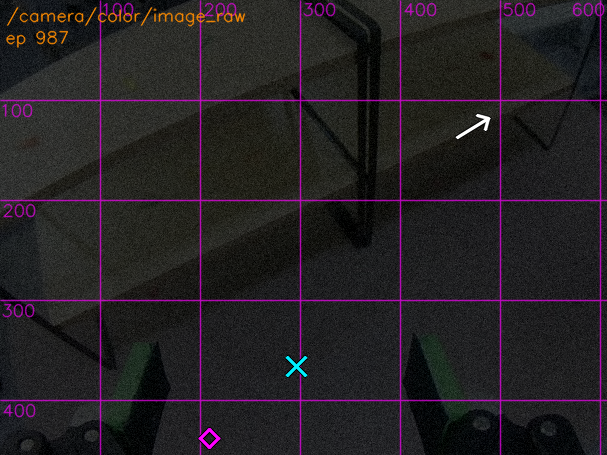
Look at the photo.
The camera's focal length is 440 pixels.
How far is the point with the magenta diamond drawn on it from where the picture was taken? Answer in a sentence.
The point with the magenta diamond drawn on it has a depth from the camera of 19.9 in.
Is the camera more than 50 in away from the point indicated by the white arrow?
no
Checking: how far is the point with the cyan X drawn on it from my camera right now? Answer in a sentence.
Seen from the camera, the point with the cyan X drawn on it lies at a depth of 21.6 in.
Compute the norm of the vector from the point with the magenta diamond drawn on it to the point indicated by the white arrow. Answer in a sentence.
A straight line from the point with the magenta diamond drawn on it to the point indicated by the white arrow would be 21.9 in long.
